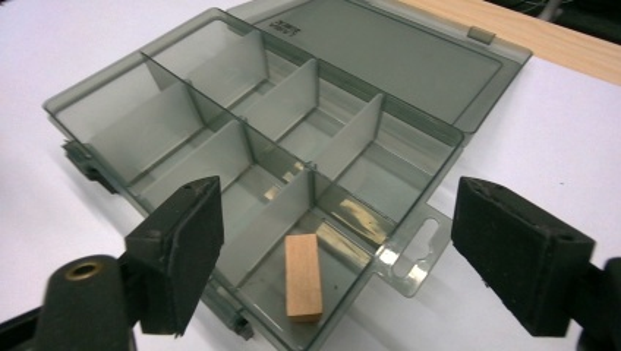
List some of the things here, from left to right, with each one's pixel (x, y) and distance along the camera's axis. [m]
- wooden block: [302, 261], 0.142 m
- gray plastic compartment box: [339, 120], 0.219 m

